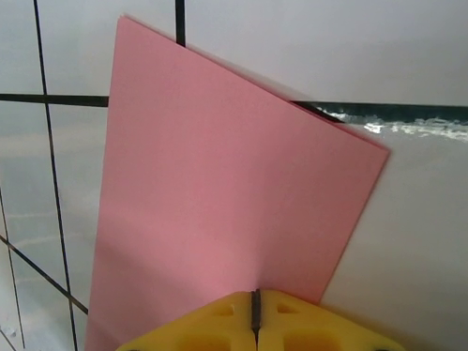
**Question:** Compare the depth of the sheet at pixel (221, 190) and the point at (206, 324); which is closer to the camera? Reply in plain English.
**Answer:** Between the sheet at pixel (221, 190) and the point at (206, 324), the one closer to the camera is the point at (206, 324).

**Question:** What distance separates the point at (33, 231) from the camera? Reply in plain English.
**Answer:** From the viewpoint of this photo, the point at (33, 231) is 22 cm away.

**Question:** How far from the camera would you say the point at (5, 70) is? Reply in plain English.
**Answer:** The depth of the point at (5, 70) is 20 cm.

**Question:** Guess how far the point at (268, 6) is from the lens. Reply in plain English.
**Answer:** In camera coordinates, the point at (268, 6) has a depth of 8 cm.

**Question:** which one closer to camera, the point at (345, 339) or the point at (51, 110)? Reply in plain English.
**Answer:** Between the point at (345, 339) and the point at (51, 110), the one more in the foreground is the point at (345, 339).

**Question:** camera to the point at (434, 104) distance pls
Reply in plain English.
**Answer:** The depth at the point at (434, 104) is 6 cm.

